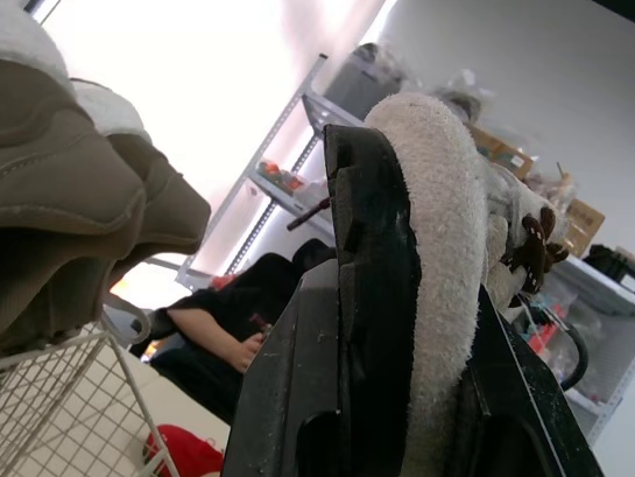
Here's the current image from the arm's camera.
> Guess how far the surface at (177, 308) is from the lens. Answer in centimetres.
128.9
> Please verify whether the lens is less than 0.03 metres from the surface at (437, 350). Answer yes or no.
No
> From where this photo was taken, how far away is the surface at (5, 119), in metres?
0.148
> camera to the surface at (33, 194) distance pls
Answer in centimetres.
14.5
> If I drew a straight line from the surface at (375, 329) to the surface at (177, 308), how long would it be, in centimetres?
130.0
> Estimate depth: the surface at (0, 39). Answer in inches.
6.3
